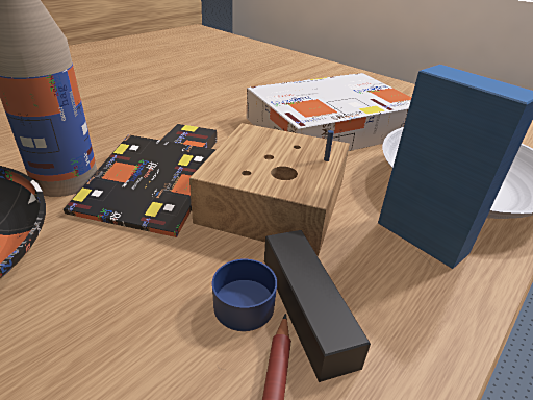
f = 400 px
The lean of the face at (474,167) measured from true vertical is 0 degrees.
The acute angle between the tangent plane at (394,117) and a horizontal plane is 89 degrees.
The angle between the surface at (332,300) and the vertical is 90 degrees.
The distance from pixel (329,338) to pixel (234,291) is 0.07 metres.
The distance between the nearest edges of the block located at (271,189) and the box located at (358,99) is 0.02 metres.
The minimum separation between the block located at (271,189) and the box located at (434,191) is 0.04 metres.
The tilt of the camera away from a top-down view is 55 degrees.
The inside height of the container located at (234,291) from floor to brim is 0.02 metres.
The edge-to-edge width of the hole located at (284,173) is 0.02 metres.
